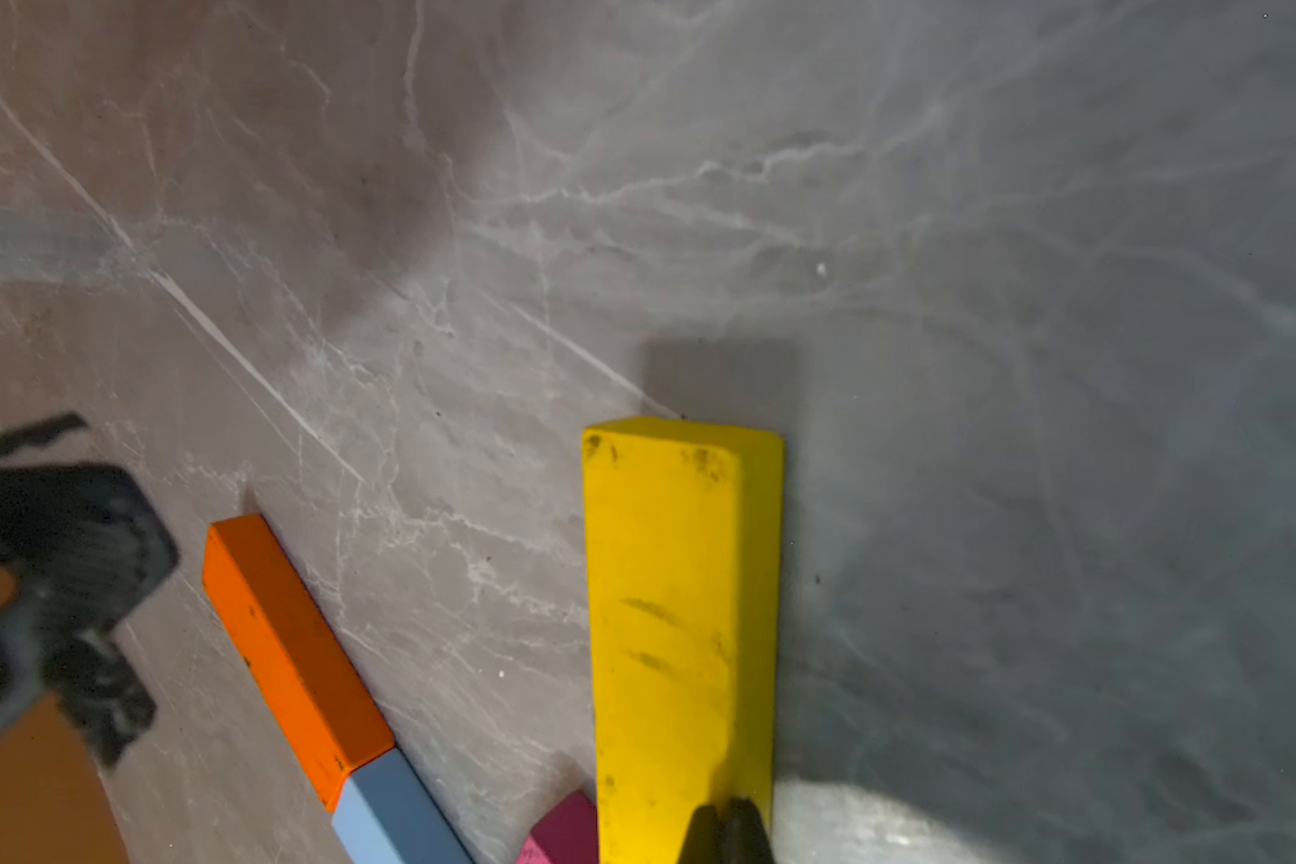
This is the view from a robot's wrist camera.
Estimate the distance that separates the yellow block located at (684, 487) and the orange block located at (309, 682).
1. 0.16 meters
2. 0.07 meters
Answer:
1
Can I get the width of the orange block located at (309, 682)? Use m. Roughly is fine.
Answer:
0.03 meters
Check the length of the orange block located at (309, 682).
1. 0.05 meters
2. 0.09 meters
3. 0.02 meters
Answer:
2
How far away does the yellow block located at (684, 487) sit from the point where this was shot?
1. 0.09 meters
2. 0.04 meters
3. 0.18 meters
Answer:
1
